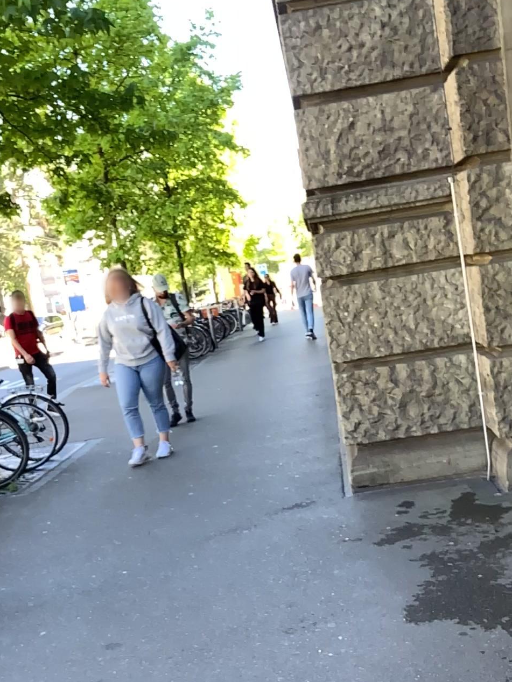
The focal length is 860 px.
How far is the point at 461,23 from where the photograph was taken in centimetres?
453

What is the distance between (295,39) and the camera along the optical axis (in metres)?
4.91

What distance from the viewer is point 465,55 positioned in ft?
14.9

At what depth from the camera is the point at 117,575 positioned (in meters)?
4.31

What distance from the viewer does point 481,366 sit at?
4755mm

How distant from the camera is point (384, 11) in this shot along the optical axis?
4.82 m

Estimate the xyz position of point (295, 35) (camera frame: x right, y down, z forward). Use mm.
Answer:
(223, -1687, 4911)

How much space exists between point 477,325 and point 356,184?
106cm

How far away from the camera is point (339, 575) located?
3825 millimetres

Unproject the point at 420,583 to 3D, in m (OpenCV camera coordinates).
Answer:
(0.70, 1.03, 3.57)

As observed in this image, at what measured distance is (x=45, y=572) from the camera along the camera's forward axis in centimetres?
455

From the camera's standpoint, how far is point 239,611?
3.61 m

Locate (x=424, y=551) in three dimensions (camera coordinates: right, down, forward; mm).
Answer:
(788, 984, 3946)

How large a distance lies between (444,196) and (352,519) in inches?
75.3
